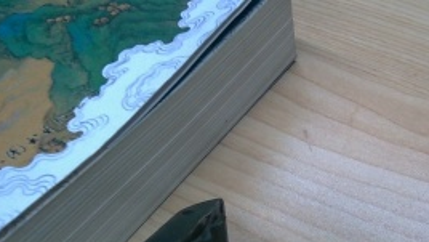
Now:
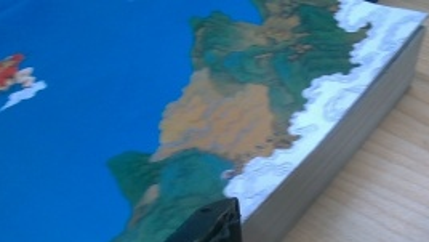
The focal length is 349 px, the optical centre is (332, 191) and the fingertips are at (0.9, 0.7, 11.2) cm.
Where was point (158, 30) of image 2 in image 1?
out of view
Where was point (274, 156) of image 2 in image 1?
[32, 165]
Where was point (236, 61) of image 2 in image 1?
[17, 27]
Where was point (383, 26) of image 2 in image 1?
out of view
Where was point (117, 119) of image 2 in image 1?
out of view
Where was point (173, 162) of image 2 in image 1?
out of view
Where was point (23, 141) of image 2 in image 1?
out of view
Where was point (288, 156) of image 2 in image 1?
[53, 164]
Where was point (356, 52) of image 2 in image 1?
[188, 12]
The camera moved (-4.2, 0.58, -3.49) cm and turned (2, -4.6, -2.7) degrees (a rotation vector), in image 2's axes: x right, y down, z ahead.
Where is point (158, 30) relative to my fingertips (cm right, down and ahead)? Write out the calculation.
Match in image 1: out of view, so can't triangulate
Estimated depth ~ 15.8 cm
Right of the camera ~ -8.0 cm
Down from the camera ~ -7.4 cm
Offset = (right, down, depth) - fingertips = (-8.0, -7.4, 15.8) - (0.9, 0.7, 11.2) = (-8.9, -8.1, 4.6) cm
Would closing now pinch that exact spot? no
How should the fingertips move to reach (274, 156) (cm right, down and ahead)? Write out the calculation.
Match in image 1: (32, 165)
Lens distortion: small
With the camera's turn undone = (32, 165) rotated by (-2, 4.6, 2.7) degrees = (79, 166)
Disparity in x = 79 - 274 = -195 px
Pixels from centre = 79 - 332 = -253 px
Depth = (focal length * move right - pixels from centre * move ahead) / disparity = (349 * (-4.2) - (-253) * (-3.49)) / (-195) = (-1465.8 - 882.97) / (-195) = -2348.77 / (-195) = 12.0 cm
Right of the camera = (x - centre x) * depth / focal length = (274 - 332) * 12.0 / 349 = -2.0 cm
Down from the camera = (y - centre y) * depth / focal length = (156 - 191) * 12.0 / 349 = -1.2 cm
Offset = (right, down, depth) - fingertips = (-2.0, -1.2, 12.0) - (0.9, 0.7, 11.2) = (-2.9, -1.9, 0.8) cm
Would closing now pinch that exact spot? maybe
